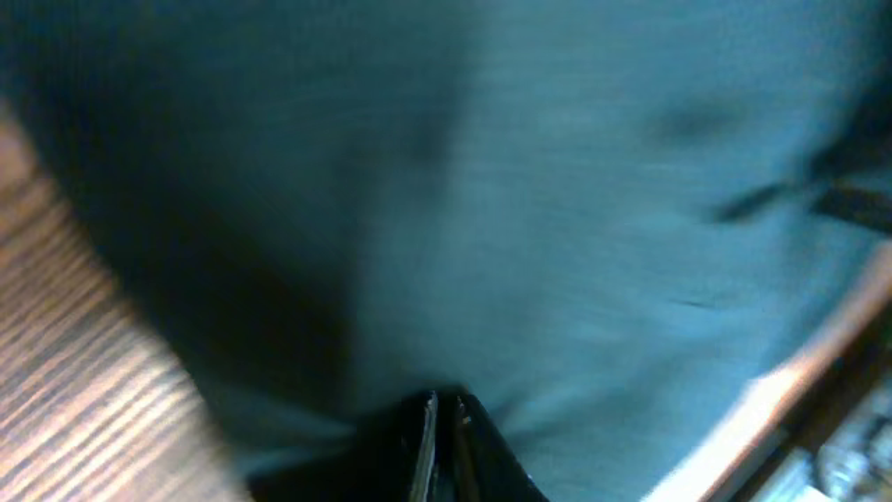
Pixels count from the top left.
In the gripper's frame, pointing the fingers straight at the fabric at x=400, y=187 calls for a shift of 1.1 centimeters left and 3.7 centimeters up.
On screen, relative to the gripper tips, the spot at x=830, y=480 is lower.
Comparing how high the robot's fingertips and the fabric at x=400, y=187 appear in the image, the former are lower.
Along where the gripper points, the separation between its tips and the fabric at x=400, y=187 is 3.8 centimeters.
